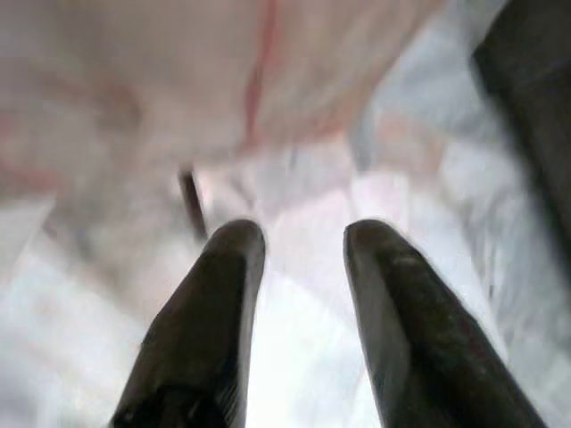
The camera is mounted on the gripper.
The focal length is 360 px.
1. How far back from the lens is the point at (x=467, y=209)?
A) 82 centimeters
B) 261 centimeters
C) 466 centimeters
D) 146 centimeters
A
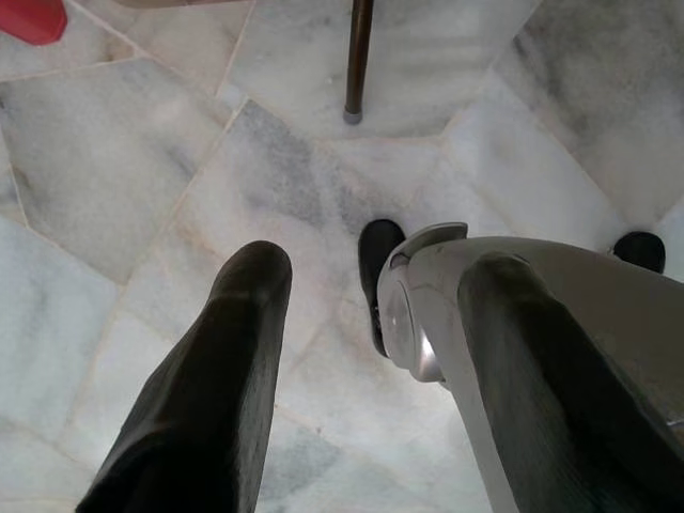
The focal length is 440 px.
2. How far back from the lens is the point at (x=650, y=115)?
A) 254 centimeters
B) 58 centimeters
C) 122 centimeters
B
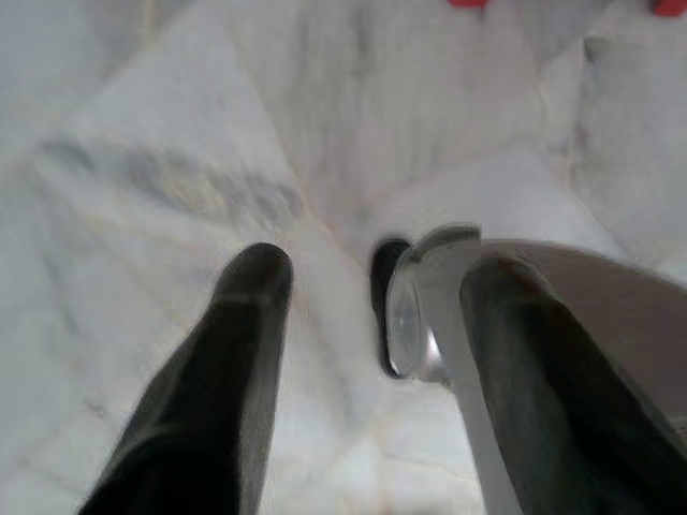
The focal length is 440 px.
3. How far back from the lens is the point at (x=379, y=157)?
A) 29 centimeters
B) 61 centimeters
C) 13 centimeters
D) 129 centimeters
B
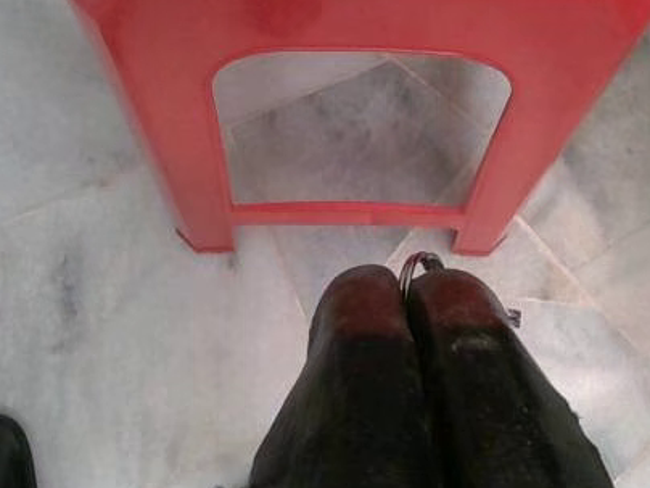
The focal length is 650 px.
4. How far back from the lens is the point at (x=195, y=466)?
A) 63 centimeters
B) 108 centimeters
A
